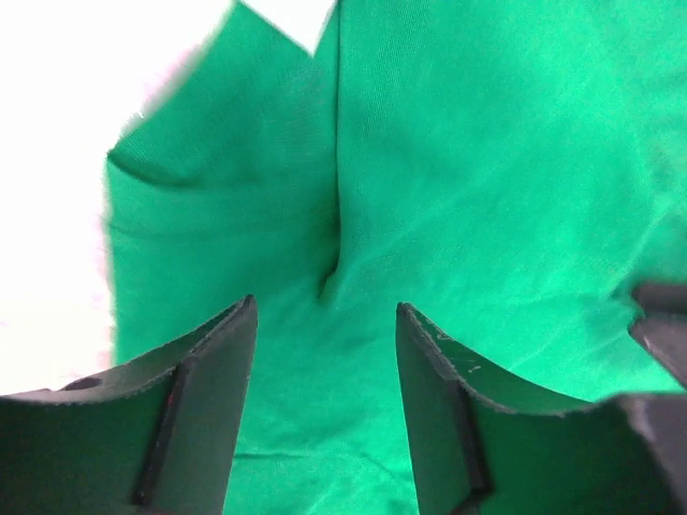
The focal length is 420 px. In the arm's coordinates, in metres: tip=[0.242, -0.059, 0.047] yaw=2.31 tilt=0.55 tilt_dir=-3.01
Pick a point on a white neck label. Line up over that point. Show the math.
White neck label: pixel (302, 20)
Going straight down, the gripper lands at: (301, 268)
Error right in the picture ≈ 0.001 m
Error up in the picture ≈ 0.092 m
Picture right, in the arm's axes = (cos(yaw), sin(yaw)) = (cos(2.31), sin(2.31)) = (-0.674, 0.739)
Picture up, in the arm's axes = (-sin(yaw), cos(yaw)) = (-0.739, -0.674)
Move = error right × picture right + error up × picture up = 0.001 × (-0.674, 0.739) + 0.092 × (-0.739, -0.674) = (-0.069, -0.061) m
Target = tip + move = (0.242, -0.059) + (-0.069, -0.061) = (0.173, -0.120) m
Distance to move = √((-0.069)² + (-0.061)²) = 0.092 m
Lined up before the move (within 0.02 m)? 0.092 ≥ 0.02, so no
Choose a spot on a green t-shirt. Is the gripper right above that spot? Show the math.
Green t-shirt: pixel (473, 161)
Going straight down, the gripper lands at: (301, 268)
Error right in the picture ≈ 0.074 m
Error up in the picture ≈ 0.042 m
Picture right, in the arm's axes = (cos(yaw), sin(yaw)) = (cos(2.31), sin(2.31)) = (-0.674, 0.739)
Picture up, in the arm's axes = (-sin(yaw), cos(yaw)) = (-0.739, -0.674)
Move = error right × picture right + error up × picture up = 0.074 × (-0.674, 0.739) + 0.042 × (-0.739, -0.674) = (-0.081, 0.026) m
Target = tip + move = (0.242, -0.059) + (-0.081, 0.026) = (0.161, -0.033) m
Distance to move = √((-0.081)² + 0.026²) = 0.085 m
Lined up (within 0.02 m)? 0.085 ≥ 0.02, so no
